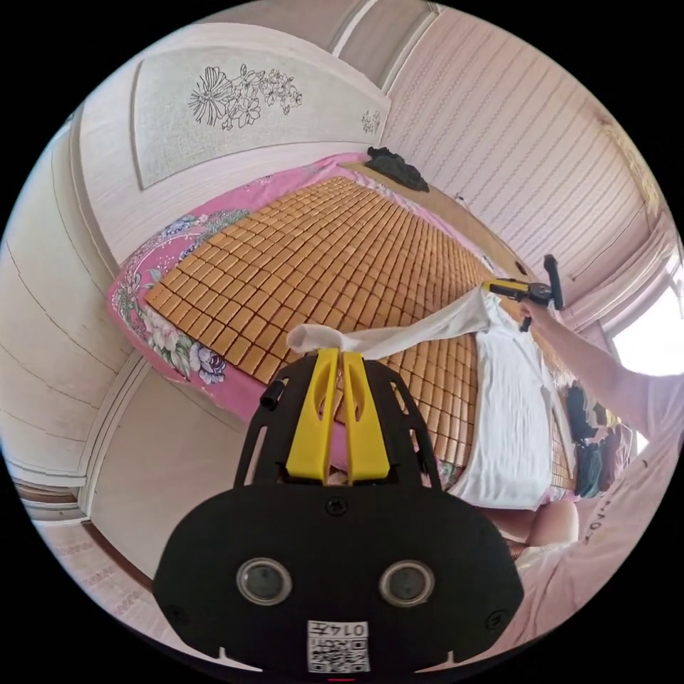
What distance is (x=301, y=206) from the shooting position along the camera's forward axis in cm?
48.0

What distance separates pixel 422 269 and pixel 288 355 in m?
0.448

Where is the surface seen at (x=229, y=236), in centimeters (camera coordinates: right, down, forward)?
(-24.9, -24.5, 34.9)

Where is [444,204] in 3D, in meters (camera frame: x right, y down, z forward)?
(0.710, -1.037, 1.098)

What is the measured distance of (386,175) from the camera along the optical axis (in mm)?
943

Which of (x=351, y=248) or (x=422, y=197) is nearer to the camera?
(x=351, y=248)

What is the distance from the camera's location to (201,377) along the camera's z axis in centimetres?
25.7

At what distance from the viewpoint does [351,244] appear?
45.9cm

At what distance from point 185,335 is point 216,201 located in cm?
42.7

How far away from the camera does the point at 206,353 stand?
0.253 metres

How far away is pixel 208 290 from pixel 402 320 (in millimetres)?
369

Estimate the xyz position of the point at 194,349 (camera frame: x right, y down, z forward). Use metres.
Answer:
(-0.225, -0.001, 0.251)

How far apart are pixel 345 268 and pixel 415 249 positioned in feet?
0.989

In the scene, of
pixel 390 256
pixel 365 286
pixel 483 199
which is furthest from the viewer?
pixel 483 199

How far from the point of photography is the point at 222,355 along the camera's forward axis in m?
0.256

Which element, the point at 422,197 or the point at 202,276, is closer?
the point at 202,276

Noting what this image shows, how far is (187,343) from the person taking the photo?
9.81 inches

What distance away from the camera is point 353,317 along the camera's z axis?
357 millimetres

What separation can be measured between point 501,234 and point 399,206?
1554 millimetres

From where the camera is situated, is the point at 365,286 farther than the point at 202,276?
Yes

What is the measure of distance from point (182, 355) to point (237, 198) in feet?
1.549

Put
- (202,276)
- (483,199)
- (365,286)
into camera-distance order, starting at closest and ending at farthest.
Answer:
1. (202,276)
2. (365,286)
3. (483,199)

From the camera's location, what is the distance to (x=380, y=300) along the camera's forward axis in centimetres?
40.4
